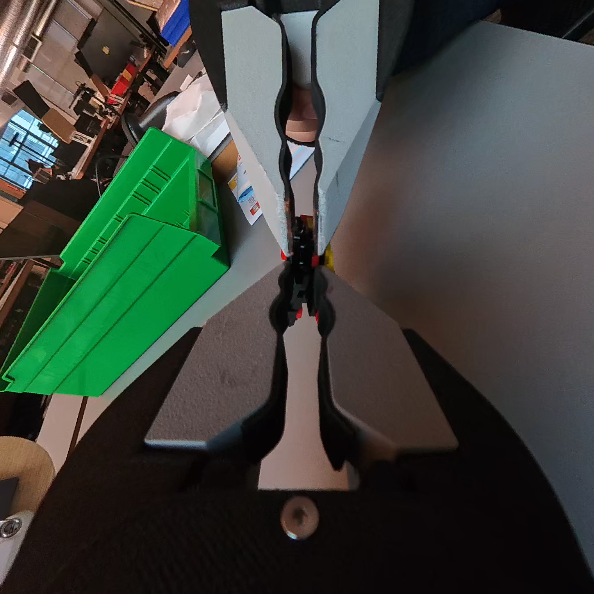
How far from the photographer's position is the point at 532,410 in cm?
11.4

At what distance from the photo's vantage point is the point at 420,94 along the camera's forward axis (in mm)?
234

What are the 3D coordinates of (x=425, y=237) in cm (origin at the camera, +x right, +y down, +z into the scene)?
(7.3, -3.4, 17.8)

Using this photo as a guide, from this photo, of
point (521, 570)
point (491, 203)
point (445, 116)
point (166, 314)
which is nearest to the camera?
point (521, 570)

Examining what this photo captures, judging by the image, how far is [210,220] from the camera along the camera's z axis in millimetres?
310

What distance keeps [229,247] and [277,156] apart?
0.223m

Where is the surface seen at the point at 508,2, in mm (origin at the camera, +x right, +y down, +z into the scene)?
(154, -214, 225)

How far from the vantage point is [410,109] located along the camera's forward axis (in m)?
0.234

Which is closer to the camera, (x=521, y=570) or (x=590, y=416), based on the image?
(x=521, y=570)

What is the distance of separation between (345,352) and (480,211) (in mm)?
127

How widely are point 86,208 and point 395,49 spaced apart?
91.2cm

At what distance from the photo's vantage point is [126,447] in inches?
2.53

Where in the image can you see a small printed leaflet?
[249, 198]

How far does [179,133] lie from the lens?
40.2 centimetres

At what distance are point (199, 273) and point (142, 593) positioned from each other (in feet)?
0.934

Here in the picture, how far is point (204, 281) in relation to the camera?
321mm

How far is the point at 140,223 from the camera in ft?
0.828

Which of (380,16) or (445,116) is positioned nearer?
(380,16)
